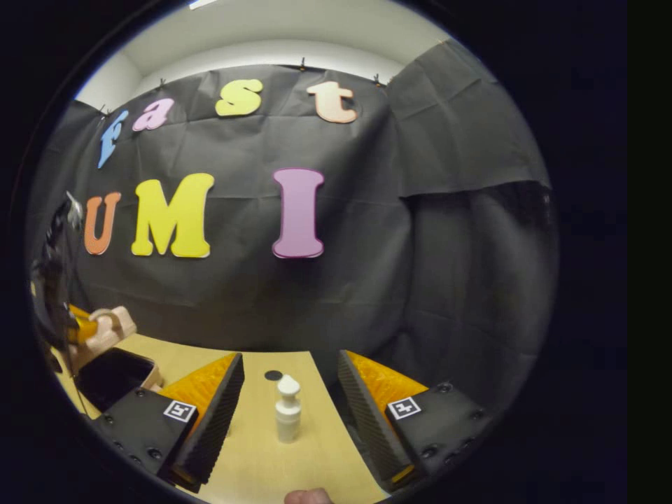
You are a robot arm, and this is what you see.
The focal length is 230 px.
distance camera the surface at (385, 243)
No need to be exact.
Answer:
838 mm or so.
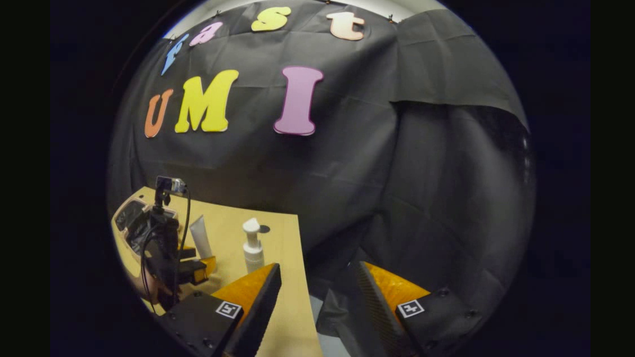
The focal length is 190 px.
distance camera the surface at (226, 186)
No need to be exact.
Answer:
773 mm or so.
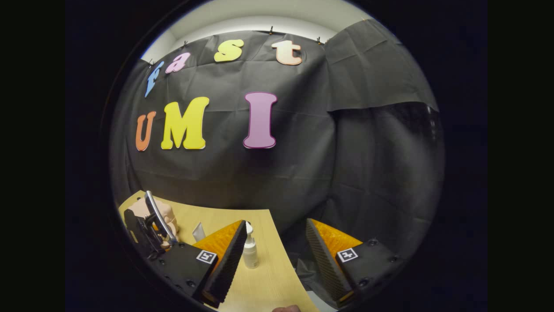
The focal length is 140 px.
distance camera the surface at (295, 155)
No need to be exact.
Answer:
790 mm or so.
